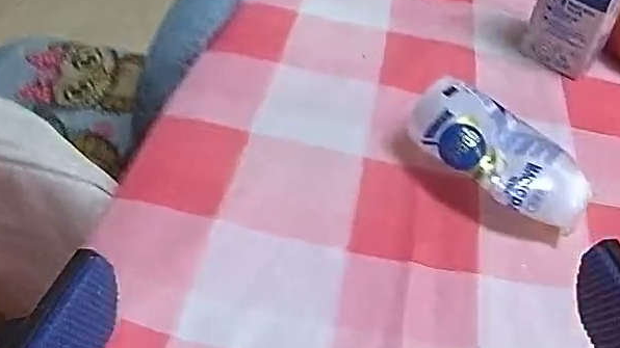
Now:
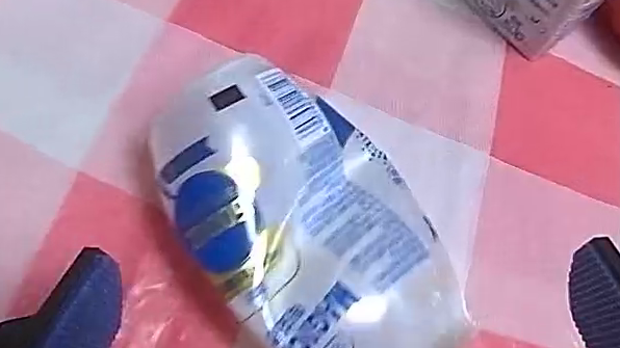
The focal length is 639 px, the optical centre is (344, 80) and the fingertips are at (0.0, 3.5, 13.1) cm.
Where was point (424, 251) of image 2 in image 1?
[560, 152]
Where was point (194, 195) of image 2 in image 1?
[448, 137]
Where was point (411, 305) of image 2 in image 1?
[566, 172]
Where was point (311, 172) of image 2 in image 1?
[496, 124]
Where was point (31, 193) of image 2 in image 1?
[342, 171]
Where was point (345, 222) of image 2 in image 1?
[519, 144]
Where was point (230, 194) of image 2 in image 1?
[467, 130]
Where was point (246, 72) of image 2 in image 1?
[451, 82]
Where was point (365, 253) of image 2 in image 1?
[534, 153]
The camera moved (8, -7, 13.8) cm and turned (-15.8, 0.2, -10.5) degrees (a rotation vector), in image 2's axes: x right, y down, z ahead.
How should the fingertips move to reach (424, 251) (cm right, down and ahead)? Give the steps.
Match in image 1: (560, 152)
Lens distortion: small
With the camera's turn undone = (560, 152) rotated by (15.8, -0.2, 10.5) degrees = (557, 14)
Disparity in y = 14 - 251 = -237 px
Pixels from centre = 14 - 80 = -66 px
Depth = (focal length * move down - pixels from centre * move ahead) / disparity = (639 * (-7) - (-66) * 13.8) / (-237) = (-4473 - (-910.8)) / (-237) = -3562.2 / (-237) = 15.0 cm
Right of the camera = (x - centre x) * depth / focal length = (424 - 344) * 15.0 / 639 = 1.9 cm
Down from the camera = (y - centre y) * depth / focal length = (251 - 80) * 15.0 / 639 = 4.0 cm
From the fingertips = (right, down, depth) - fingertips = (1.9, 4.0, 15.0) - (0.0, 3.5, 13.1) = (1.9, 0.5, 1.9) cm
Between the fingers? no
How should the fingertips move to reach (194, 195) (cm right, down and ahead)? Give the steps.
Match in image 1: (448, 137)
Lens distortion: small
With the camera's turn undone = (448, 137) rotated by (15.8, -0.2, 10.5) degrees = (451, -22)
Disparity in x = 451 - 194 = 257 px
Pixels from centre = 451 - 344 = 107 px
Depth = (focal length * move right - pixels from centre * move ahead) / disparity = (639 * 8 - 107 * 13.8) / 257 = (5112 - 1476.6) / 257 = 3635.4 / 257 = 14.1 cm
Right of the camera = (x - centre x) * depth / focal length = (194 - 344) * 14.1 / 639 = -3.3 cm
Down from the camera = (y - centre y) * depth / focal length = (195 - 80) * 14.1 / 639 = 2.5 cm
From the fingertips = (right, down, depth) - fingertips = (-3.3, 2.5, 14.1) - (0.0, 3.5, 13.1) = (-3.3, -1.0, 1.0) cm
Between the fingers? maybe
